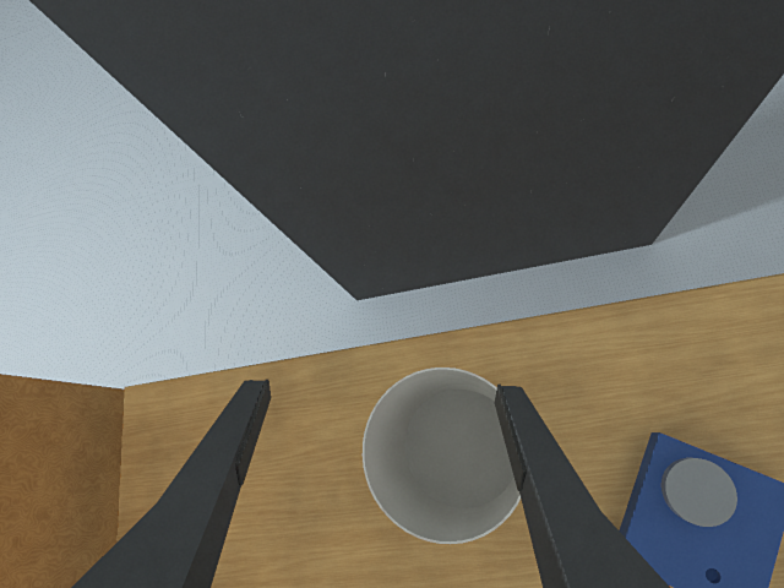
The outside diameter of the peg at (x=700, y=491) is 4.1cm.
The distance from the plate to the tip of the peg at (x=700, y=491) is 1.0cm.
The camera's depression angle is 69 deg.
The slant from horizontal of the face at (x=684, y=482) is 0 deg.
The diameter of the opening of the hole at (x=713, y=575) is 0.9cm.
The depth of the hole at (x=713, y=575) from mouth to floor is 0.6cm.
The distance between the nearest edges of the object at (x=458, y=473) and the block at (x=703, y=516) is 7.7cm.
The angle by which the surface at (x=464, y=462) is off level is 0 deg.
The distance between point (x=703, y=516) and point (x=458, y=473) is 16.0cm.
